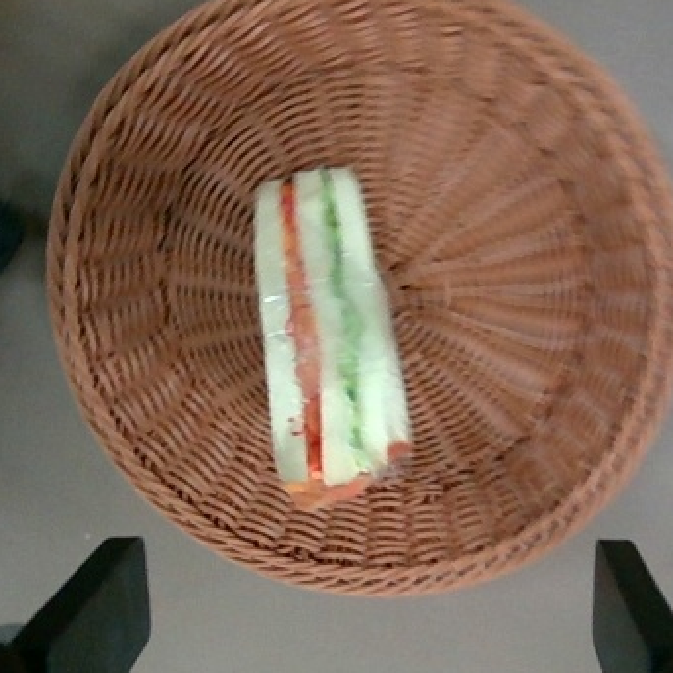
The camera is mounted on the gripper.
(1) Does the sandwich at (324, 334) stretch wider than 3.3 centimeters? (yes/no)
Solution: Yes.
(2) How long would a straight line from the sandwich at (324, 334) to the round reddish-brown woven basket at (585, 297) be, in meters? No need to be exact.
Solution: roughly 0.14 meters
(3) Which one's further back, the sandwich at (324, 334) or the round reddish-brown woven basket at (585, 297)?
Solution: The round reddish-brown woven basket lies farther out.
